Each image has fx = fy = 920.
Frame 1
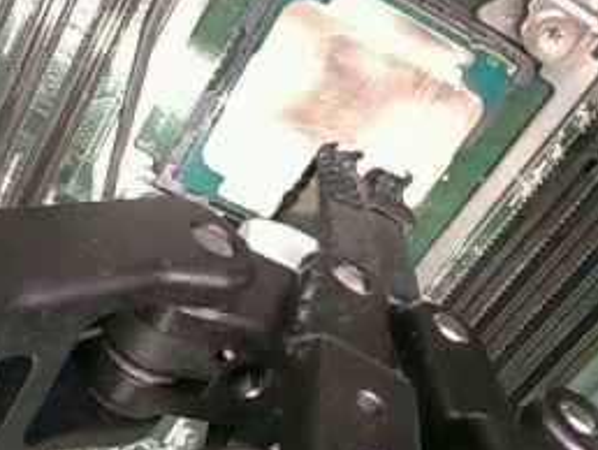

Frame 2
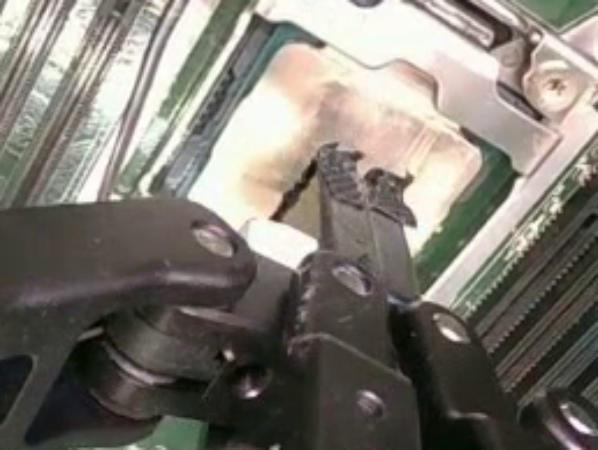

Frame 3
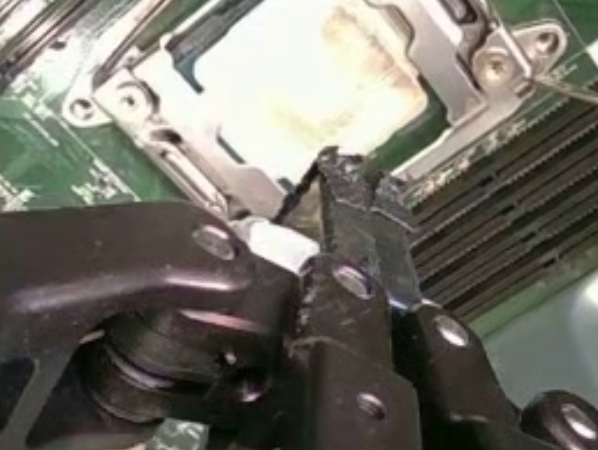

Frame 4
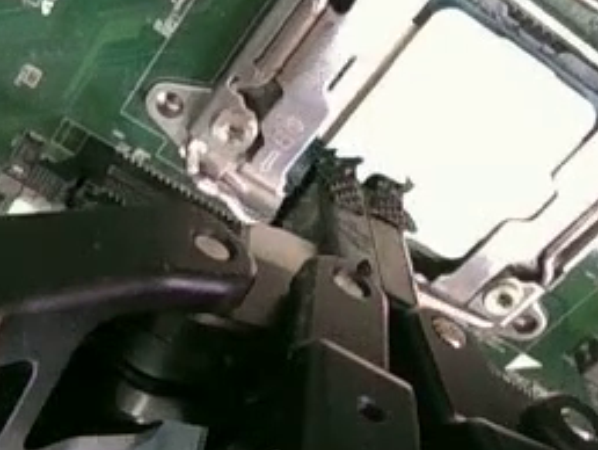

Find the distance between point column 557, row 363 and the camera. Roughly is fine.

Approx. 22 centimetres

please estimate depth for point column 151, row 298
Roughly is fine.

Approx. 10 centimetres

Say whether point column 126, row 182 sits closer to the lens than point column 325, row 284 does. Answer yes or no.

No

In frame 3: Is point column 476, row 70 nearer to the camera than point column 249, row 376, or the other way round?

Point column 249, row 376

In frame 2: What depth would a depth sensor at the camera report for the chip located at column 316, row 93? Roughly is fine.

Approx. 16 centimetres

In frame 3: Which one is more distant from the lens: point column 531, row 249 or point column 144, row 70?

Point column 531, row 249

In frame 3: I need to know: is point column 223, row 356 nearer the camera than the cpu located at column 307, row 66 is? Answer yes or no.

Yes

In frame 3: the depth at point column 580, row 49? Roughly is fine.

Approx. 22 centimetres

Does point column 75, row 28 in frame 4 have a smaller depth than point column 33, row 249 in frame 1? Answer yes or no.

No

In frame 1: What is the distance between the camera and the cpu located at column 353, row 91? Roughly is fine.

Approx. 17 centimetres

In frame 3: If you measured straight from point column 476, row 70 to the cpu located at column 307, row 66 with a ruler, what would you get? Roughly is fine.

Approx. 4 centimetres

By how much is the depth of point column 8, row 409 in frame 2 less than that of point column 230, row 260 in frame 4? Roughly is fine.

2 centimetres

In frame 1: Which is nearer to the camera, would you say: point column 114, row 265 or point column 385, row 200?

Point column 114, row 265

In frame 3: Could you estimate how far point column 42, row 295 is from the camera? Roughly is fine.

Approx. 9 centimetres

